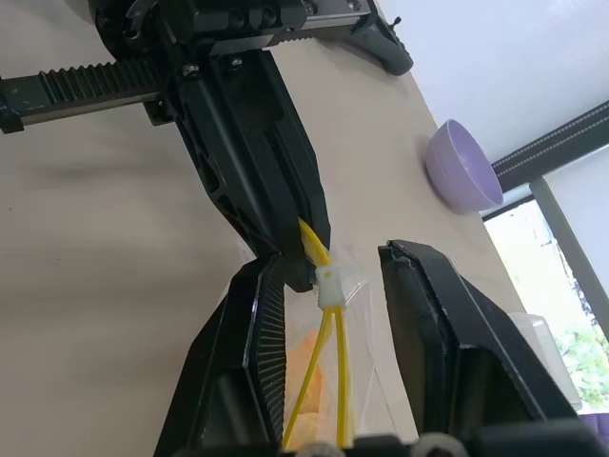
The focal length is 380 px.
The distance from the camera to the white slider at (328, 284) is 103mm.
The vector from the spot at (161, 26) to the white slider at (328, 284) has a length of 83mm.
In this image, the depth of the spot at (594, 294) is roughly 667mm.
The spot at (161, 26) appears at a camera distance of 101mm.
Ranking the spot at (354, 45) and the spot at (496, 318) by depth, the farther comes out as the spot at (354, 45).
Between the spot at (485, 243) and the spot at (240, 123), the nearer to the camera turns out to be the spot at (240, 123).
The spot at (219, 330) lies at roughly 68mm from the camera.
